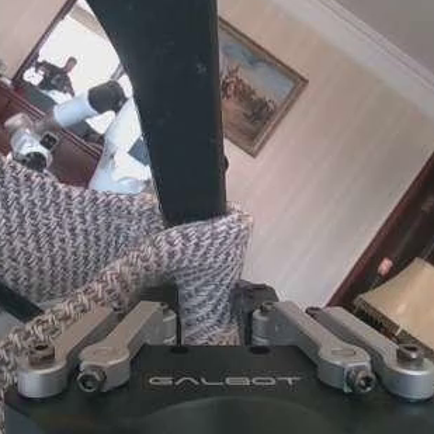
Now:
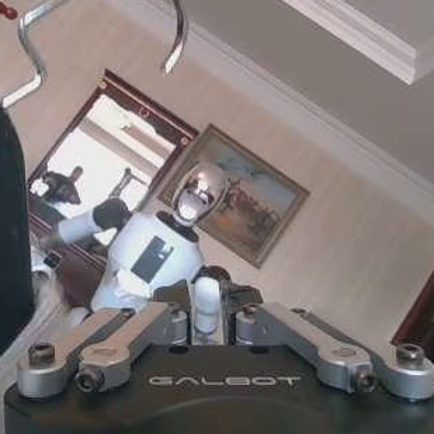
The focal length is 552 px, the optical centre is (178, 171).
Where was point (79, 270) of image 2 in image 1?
[75, 158]
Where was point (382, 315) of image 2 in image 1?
[374, 203]
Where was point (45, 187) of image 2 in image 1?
[39, 77]
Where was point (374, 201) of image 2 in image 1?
[373, 91]
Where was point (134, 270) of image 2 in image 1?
[131, 153]
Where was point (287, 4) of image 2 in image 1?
out of view
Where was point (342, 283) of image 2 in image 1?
[336, 172]
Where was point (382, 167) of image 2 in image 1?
[383, 56]
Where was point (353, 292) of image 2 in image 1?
[346, 181]
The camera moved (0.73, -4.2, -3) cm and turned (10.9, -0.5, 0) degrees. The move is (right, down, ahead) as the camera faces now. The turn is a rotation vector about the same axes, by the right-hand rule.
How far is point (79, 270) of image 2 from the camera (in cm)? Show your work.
Match in image 1: (75, 158)
Lens distortion: small
Without the rotation = (75, 158) rotated by (-10.9, 0.5, 0) degrees = (79, 264)
Parallax in y = 264 - 270 = -6 px, too small to triangulate
Depth ~ 321.5 cm
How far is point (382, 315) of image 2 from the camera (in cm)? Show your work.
Match in image 1: (374, 203)
Lens distortion: small
Without the rotation = (374, 203) rotated by (-10.9, 0.5, 0) degrees = (385, 311)
Parallax in y = 311 - 315 = -4 px, too small to triangulate
Depth ~ 358.3 cm
